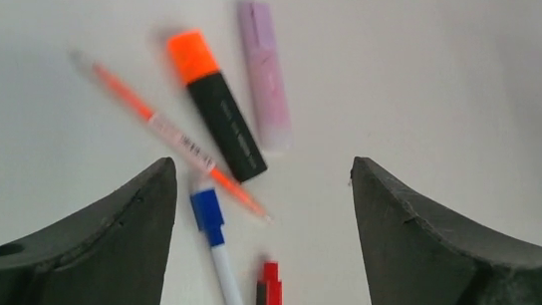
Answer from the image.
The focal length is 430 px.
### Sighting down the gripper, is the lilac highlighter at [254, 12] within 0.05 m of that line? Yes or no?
no

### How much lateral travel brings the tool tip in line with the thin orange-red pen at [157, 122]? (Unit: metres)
left 0.068 m

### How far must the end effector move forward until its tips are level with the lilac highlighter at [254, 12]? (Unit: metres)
~0.188 m

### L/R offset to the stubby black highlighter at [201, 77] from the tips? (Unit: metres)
left 0.043 m

